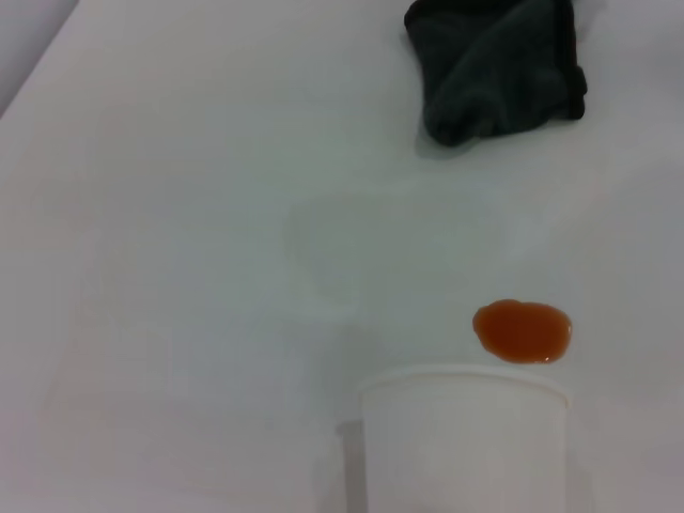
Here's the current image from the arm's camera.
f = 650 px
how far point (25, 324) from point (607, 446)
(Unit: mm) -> 267 millimetres
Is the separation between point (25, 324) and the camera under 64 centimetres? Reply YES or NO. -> YES
